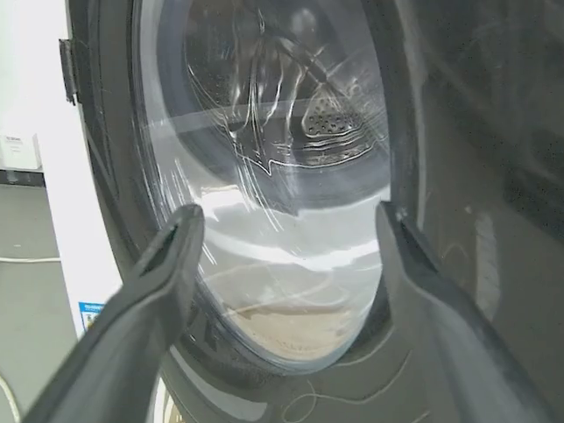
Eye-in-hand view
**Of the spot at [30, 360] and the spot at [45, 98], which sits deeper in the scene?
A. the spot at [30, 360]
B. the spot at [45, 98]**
A. the spot at [30, 360]

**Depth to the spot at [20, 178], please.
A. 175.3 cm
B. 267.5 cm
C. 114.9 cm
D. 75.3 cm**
C. 114.9 cm

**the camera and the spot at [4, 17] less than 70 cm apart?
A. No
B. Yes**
A. No

